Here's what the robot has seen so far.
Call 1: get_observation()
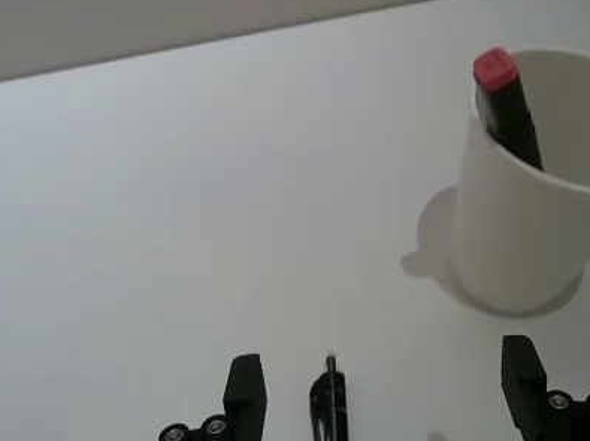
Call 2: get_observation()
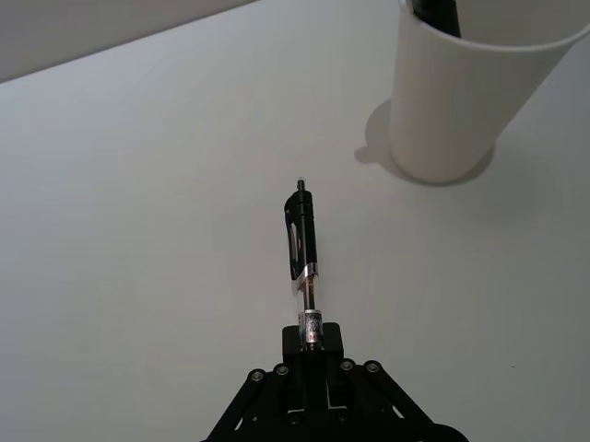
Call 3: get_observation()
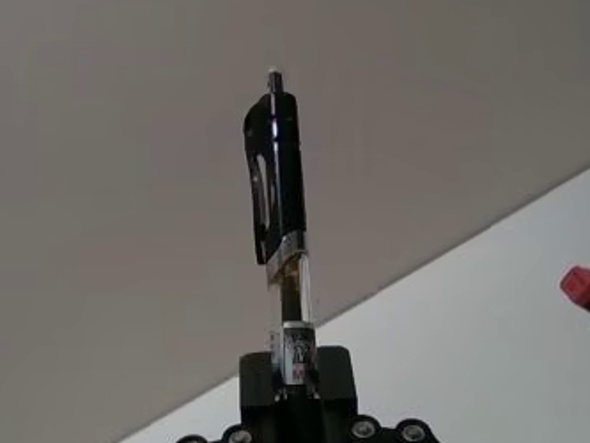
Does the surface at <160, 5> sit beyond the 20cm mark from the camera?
yes

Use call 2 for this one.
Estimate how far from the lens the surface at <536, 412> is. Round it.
The depth is 19cm.

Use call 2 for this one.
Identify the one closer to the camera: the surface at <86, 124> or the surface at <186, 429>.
The nearer one is the surface at <186, 429>.

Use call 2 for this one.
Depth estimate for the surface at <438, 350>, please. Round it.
Depth: 20cm.

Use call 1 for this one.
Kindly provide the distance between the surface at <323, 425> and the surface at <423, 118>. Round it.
Roughly 21cm in a straight line.

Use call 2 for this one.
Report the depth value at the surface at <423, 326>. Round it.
Depth: 21cm.

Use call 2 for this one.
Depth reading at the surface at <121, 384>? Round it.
20cm, roughly.

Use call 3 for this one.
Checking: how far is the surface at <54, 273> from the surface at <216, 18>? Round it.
approx 21cm

